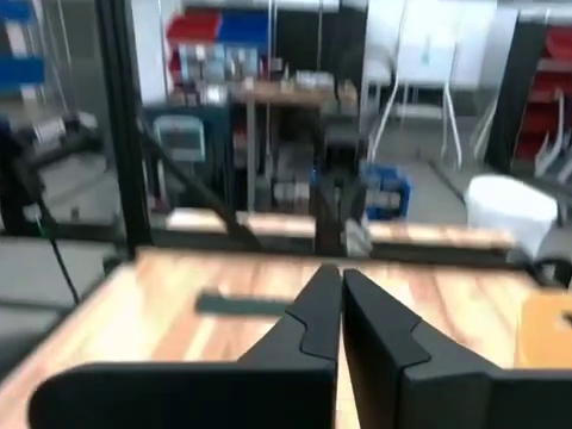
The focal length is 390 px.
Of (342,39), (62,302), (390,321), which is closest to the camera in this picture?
(390,321)

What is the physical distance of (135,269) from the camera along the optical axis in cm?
66.7

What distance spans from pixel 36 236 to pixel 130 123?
31.6 centimetres

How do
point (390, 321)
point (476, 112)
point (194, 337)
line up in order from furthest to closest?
point (476, 112) > point (194, 337) > point (390, 321)

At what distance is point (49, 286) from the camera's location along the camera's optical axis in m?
2.062

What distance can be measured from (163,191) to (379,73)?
300.4 cm

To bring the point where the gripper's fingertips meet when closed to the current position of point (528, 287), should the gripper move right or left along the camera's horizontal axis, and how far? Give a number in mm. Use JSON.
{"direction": "right", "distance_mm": 392}

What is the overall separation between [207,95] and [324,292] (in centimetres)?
247.3

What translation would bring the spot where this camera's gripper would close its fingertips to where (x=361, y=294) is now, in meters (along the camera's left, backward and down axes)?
(-0.001, 0.024, -0.001)

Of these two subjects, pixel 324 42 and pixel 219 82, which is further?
pixel 324 42

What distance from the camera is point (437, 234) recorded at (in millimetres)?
799

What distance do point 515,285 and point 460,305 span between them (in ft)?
0.427

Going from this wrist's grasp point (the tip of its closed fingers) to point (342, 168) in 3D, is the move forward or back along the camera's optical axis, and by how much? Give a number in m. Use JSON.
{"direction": "forward", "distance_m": 0.402}

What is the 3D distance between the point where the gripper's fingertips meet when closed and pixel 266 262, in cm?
59.0

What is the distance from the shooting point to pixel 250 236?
2.319 feet

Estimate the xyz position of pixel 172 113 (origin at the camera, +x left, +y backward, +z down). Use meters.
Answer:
(0.698, -2.403, -0.620)

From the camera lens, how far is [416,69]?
14.381 feet

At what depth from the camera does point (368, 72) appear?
4462 millimetres

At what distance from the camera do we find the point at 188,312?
0.558 metres

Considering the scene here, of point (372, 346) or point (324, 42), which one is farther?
point (324, 42)

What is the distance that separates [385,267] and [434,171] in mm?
3890

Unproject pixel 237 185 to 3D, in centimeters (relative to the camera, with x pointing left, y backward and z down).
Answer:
(33.0, -268.3, -20.2)

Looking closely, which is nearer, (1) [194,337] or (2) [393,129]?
(1) [194,337]

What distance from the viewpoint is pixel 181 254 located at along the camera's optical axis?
28.19 inches

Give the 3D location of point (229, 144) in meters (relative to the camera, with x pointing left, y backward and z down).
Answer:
(0.357, -2.470, -0.443)

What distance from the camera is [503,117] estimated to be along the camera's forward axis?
13.327 feet

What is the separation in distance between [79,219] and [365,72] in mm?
4258
